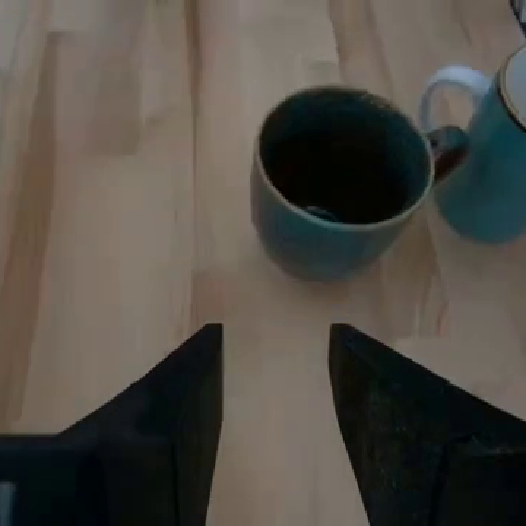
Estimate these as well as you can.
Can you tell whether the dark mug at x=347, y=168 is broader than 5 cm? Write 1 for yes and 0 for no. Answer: 1
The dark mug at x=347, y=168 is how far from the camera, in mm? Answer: It's about 321 mm away.
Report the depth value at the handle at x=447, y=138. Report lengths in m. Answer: Looks like 0.283 m.
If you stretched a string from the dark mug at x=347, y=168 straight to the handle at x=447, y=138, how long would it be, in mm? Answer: ~66 mm
